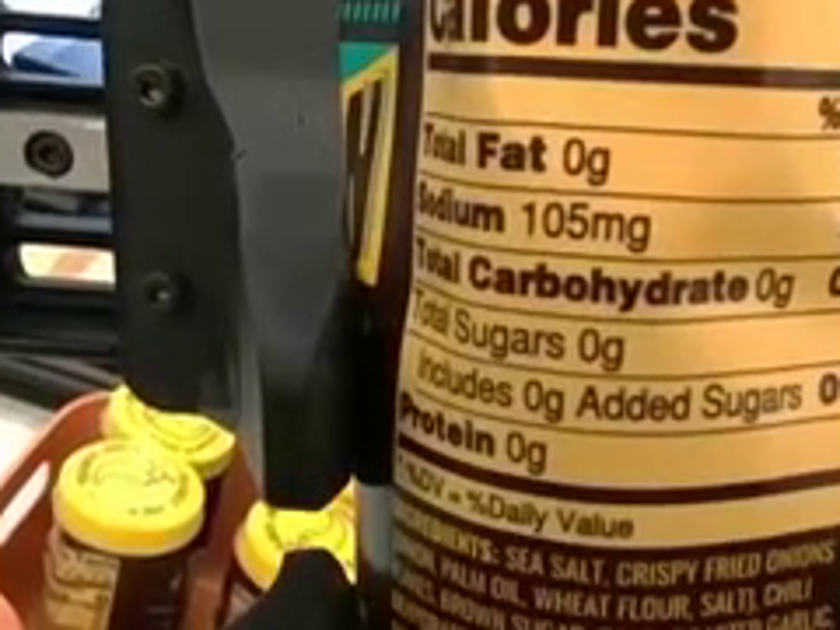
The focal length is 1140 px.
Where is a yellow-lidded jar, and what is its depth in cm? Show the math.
Position in the image: (131, 491)
Endpoints: (51, 543), (185, 572)
Span in the image = √((185 − 51)² + (572 − 543)²) = 137 px
True span ≈ 4.5 cm
Distance = focal length × true span ÷ span in the image = 1140 × 4.5 ÷ 137 = 37.4 cm
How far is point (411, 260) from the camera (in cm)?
7.9
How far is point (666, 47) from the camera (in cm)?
6.8
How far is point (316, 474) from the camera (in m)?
0.08
